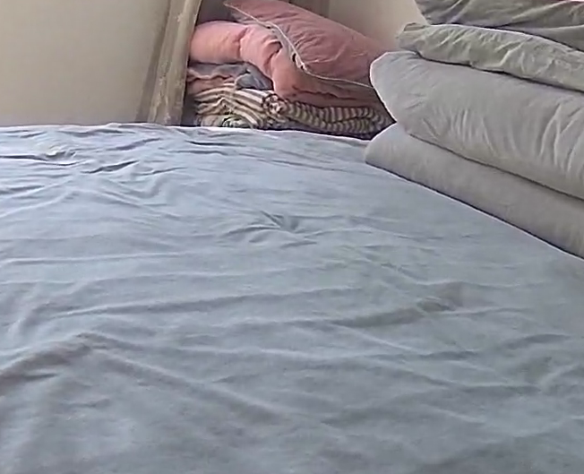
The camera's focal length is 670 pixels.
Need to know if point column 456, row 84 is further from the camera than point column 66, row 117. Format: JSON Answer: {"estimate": false}
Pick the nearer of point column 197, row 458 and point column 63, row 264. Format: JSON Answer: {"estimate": "point column 197, row 458"}
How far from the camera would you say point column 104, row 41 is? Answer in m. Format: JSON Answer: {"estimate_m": 2.268}
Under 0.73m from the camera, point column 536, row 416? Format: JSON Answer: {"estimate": true}
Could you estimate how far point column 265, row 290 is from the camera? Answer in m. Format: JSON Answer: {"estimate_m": 0.554}
